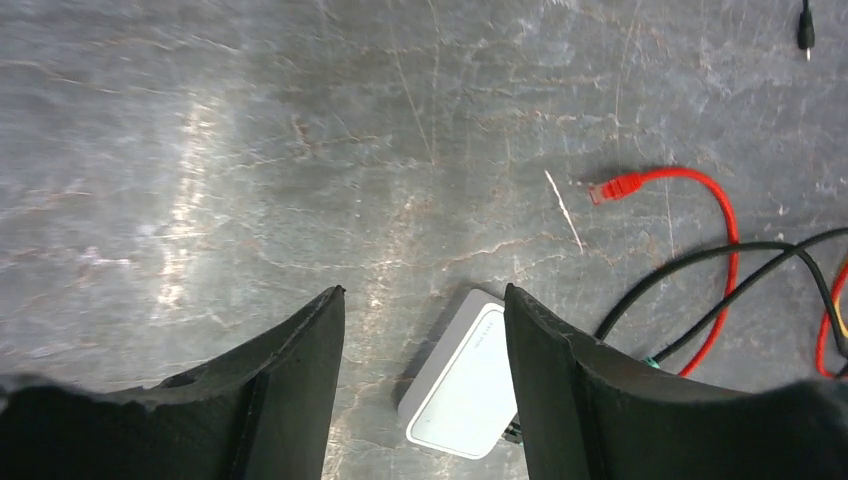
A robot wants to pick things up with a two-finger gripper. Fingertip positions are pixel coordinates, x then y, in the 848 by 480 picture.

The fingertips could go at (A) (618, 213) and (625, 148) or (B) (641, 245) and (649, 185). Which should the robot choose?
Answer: A

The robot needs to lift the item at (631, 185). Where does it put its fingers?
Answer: [[627, 153], [630, 201]]

